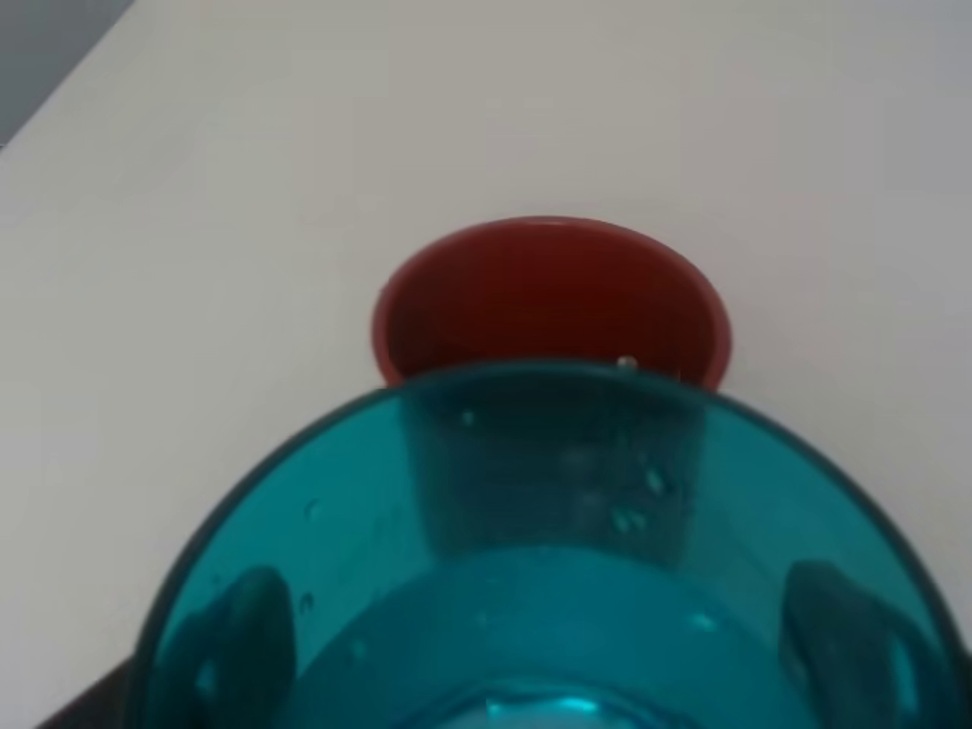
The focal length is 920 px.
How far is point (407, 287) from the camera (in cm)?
23.5
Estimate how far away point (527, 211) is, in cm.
39.9
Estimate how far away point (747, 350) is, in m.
0.330
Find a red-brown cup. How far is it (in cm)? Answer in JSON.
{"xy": [550, 312], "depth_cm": 26.0}
